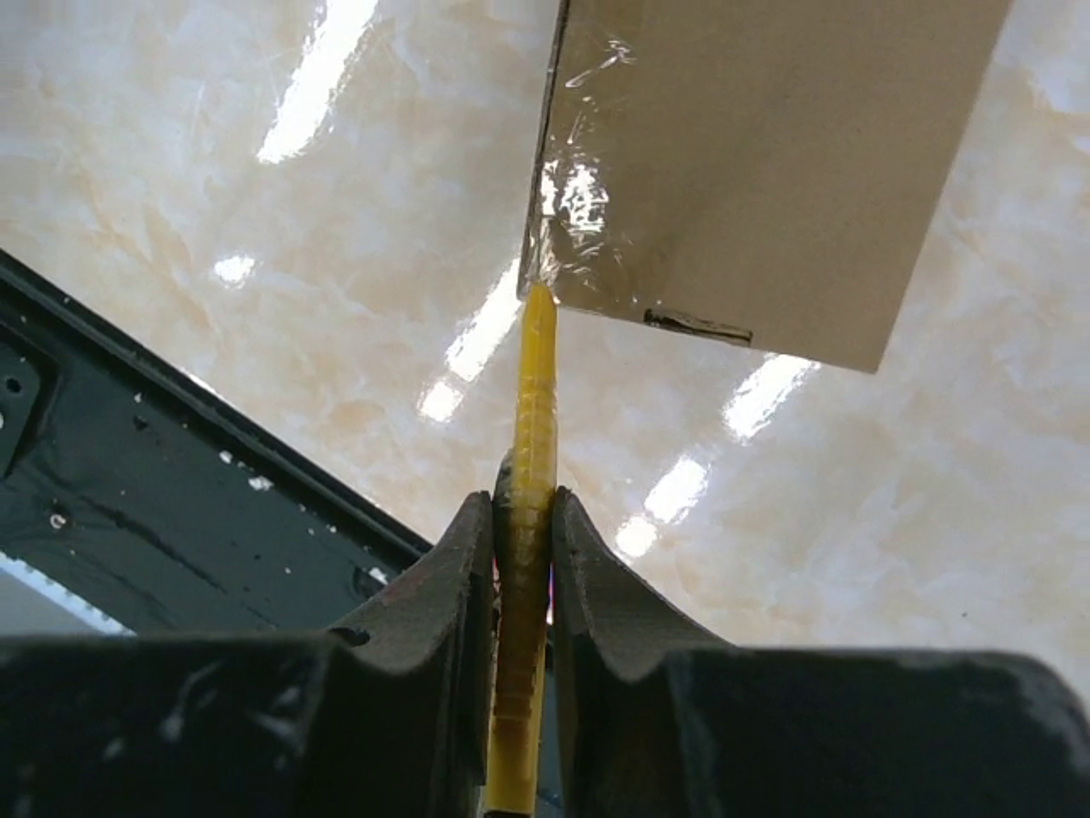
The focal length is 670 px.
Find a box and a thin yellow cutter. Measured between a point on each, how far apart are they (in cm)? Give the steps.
Box: pixel (767, 154), depth ~ 16.7 cm
Thin yellow cutter: pixel (533, 409), depth ~ 14.1 cm
Difference across the image ~ 8.7 cm
Depth difference = 16.7 - 14.1 = 2.6 cm
Distance = sqrt(difference across the image**2 + depth difference**2) = sqrt(8.7**2 + 2.6**2) = 9.1 cm
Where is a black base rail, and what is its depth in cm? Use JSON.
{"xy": [154, 443], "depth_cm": 29.0}
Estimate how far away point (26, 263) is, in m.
0.27
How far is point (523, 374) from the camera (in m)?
0.14
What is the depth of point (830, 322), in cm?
17.8
